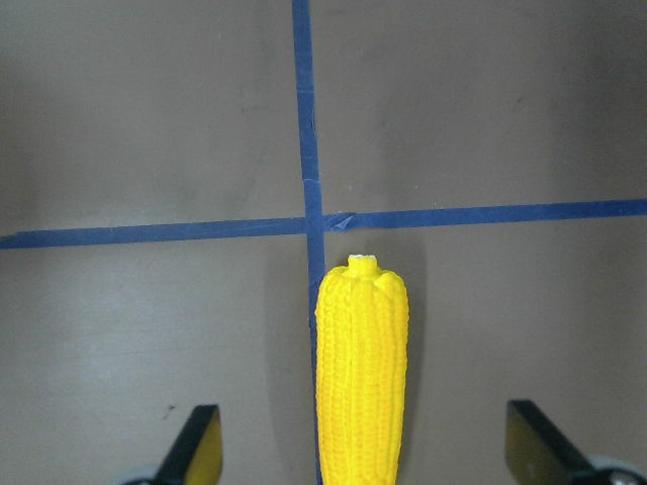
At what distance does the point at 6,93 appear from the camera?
0.850ft

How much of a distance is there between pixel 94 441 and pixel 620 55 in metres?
0.387

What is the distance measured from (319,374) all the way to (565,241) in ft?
0.542

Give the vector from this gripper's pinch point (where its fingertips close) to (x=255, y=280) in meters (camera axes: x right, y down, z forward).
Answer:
(-0.053, -0.036, 0.117)

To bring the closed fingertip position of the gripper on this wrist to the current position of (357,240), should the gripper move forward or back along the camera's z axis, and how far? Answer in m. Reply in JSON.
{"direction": "forward", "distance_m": 0.116}

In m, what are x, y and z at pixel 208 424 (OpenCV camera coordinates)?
(-0.033, 0.051, 0.133)

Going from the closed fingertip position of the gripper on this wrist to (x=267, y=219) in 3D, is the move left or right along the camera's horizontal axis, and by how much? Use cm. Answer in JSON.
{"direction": "left", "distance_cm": 4.6}

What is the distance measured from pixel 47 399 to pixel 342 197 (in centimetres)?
21.7

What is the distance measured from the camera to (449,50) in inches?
10.33

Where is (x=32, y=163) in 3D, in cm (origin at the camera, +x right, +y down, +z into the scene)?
(-16.5, -4.6, 26.5)

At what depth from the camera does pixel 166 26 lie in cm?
25.7

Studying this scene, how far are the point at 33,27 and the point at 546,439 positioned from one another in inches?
12.01

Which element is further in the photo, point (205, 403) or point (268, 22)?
point (205, 403)

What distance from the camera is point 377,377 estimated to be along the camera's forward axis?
243 millimetres

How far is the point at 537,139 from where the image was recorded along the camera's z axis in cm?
27.1

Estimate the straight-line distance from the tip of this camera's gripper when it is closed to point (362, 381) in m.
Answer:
0.084

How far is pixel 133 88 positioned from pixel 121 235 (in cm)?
8.3

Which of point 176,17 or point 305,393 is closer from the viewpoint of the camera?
point 176,17

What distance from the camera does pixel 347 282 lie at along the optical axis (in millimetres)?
241

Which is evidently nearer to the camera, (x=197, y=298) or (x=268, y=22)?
(x=268, y=22)

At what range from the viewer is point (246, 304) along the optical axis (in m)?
0.280

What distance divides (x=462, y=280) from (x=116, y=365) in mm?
214

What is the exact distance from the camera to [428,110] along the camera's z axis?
267 millimetres

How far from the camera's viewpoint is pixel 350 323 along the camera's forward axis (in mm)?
238

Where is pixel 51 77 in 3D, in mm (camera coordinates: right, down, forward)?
(-151, -92, 258)
